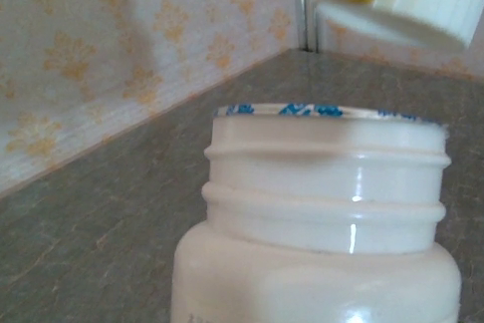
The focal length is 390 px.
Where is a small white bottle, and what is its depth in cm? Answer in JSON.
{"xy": [319, 302], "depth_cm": 4.9}
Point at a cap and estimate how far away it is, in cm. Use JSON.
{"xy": [408, 6], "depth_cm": 8.3}
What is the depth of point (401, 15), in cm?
8.4
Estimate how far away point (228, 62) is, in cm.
61.0
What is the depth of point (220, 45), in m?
0.587
